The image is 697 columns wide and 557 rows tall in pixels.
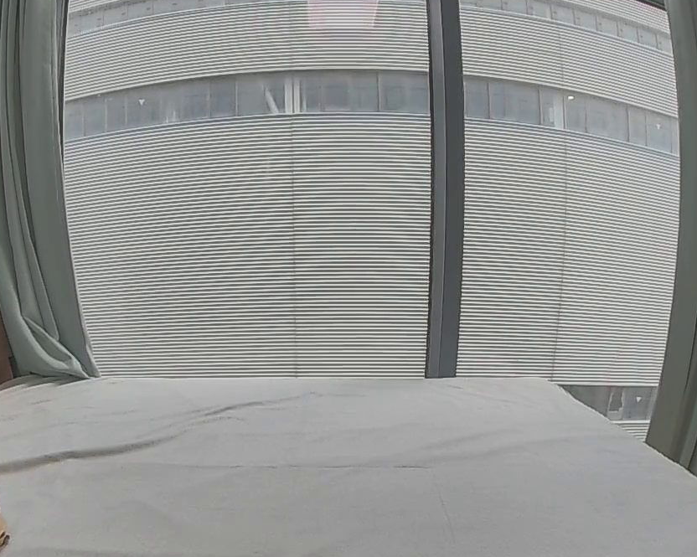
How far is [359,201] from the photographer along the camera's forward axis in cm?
157.3

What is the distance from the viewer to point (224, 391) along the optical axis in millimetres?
1225

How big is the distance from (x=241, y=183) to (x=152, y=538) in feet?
4.082

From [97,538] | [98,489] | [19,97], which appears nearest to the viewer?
[97,538]

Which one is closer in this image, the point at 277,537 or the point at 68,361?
the point at 277,537

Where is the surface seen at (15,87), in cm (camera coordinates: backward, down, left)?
(-128.1, -75.5, 112.5)

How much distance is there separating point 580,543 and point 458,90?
139.0cm

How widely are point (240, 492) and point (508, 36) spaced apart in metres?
1.714

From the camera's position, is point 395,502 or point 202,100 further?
point 202,100

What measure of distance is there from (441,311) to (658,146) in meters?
1.116

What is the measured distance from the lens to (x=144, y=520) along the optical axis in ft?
1.721

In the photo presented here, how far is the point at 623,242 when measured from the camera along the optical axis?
154.0 centimetres

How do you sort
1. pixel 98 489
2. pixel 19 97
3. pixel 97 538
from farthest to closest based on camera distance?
pixel 19 97 > pixel 98 489 > pixel 97 538

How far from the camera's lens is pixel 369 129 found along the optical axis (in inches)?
62.18

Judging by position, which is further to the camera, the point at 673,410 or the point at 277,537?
the point at 673,410

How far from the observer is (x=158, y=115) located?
4.884ft

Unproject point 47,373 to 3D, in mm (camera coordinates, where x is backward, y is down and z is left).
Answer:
(-1292, 279, 1060)

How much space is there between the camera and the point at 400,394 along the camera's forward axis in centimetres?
123.6

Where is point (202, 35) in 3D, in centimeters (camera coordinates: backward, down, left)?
(-151.5, -91.6, 50.2)

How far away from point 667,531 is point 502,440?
40.9 centimetres

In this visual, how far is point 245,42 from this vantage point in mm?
1530

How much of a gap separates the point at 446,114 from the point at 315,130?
44.5 centimetres

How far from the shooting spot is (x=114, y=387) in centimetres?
125.7
